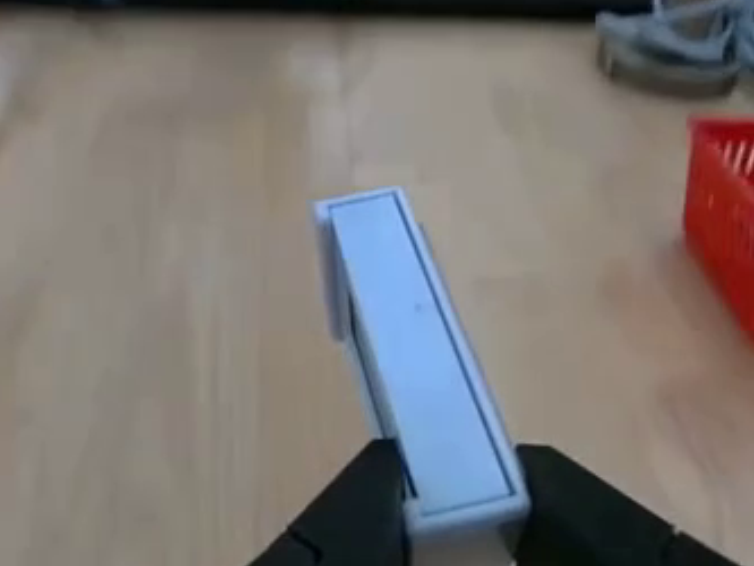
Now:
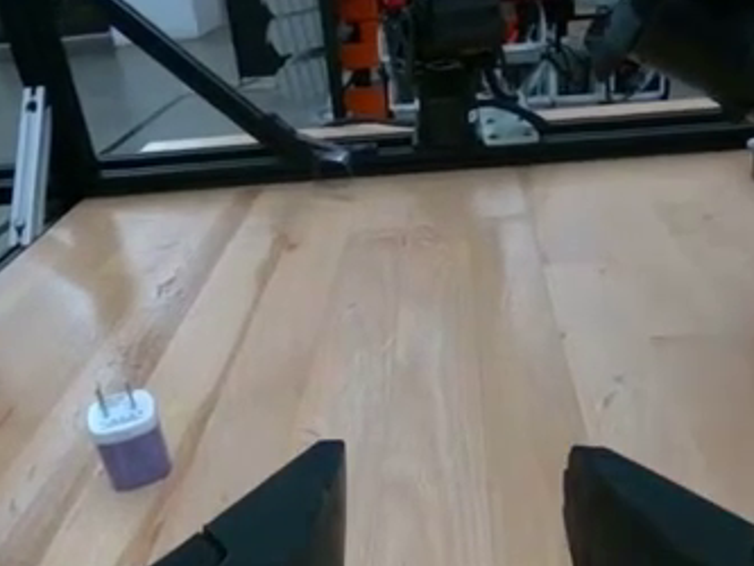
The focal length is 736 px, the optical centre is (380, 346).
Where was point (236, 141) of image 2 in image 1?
out of view
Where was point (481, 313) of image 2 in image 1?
[270, 232]
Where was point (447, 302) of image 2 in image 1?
[229, 211]
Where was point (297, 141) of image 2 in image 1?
out of view
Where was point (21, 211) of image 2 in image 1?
out of view
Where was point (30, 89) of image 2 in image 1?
out of view
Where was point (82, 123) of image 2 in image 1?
out of view
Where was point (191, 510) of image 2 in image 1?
out of view
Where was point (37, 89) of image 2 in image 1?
out of view
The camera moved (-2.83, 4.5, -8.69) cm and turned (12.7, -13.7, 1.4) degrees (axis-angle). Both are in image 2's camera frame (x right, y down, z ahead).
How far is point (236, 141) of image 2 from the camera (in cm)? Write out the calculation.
Match in image 1: out of view, so can't triangulate
Depth by eye ≈ 75.3 cm
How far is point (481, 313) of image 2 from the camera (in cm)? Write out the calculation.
Match in image 1: (270, 232)
Lens distortion: small
Without the rotation = (270, 232) rotated by (-12.7, 13.7, -1.4) degrees = (447, 398)
Shift in y = 398 - 313 = 85 px
Pixels from centre = 398 - 346 = 52 px
Depth = (focal length * move down - pixels from centre * move ahead) / shift = (736 * 4.5 - 52 * (-8.69)) / 85 = (3312 - (-451.88)) / 85 = 3763.88 / 85 = 44.3 cm
